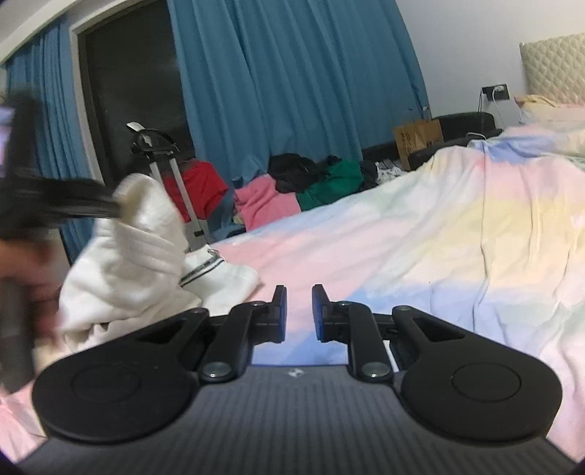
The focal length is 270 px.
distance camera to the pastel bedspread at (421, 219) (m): 0.5
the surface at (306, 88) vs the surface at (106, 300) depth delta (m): 1.4
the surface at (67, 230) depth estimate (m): 1.4
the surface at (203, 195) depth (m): 1.3
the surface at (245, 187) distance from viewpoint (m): 1.4
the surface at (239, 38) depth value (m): 1.4
